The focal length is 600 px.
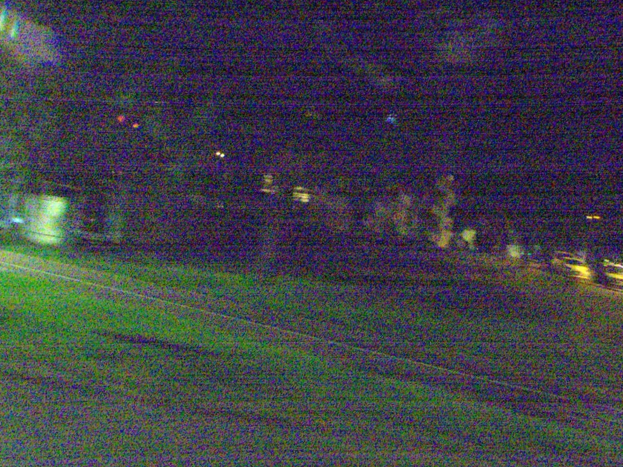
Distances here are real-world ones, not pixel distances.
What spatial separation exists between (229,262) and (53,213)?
617cm

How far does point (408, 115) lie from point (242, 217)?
84.1 feet

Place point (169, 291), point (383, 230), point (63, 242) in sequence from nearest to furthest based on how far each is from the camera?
1. point (169, 291)
2. point (63, 242)
3. point (383, 230)

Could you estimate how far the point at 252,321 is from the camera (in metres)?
10.0

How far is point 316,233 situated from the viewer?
137 feet

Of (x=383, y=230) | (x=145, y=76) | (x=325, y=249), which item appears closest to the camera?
(x=145, y=76)

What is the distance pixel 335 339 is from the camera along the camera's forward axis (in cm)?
922

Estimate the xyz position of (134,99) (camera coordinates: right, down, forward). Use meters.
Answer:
(-3.95, -2.91, 13.91)

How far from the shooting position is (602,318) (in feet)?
51.5

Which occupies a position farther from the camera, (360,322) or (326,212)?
(326,212)

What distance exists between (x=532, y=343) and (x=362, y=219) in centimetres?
3678

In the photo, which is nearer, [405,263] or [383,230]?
[405,263]

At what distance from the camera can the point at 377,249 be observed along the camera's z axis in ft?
116

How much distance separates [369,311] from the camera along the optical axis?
1240 centimetres

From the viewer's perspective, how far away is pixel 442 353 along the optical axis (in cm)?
927

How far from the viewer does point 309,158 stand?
13247mm

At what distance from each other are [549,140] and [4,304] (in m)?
9.09

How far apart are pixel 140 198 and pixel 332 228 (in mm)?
16085

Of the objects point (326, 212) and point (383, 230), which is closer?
point (326, 212)

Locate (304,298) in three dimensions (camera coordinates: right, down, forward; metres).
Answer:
(-0.14, 1.40, 13.41)

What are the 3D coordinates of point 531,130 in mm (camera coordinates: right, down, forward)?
(4417, -1990, 11644)

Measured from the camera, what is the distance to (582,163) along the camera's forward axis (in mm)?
10274

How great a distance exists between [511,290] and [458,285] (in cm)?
199
